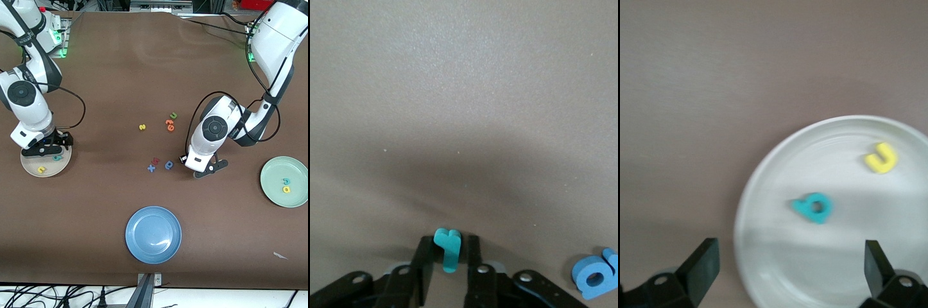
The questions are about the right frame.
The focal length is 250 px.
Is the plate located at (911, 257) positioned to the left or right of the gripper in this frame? In the photo, the plate located at (911, 257) is found to the right of the gripper.
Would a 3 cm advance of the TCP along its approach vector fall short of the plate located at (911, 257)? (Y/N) Y
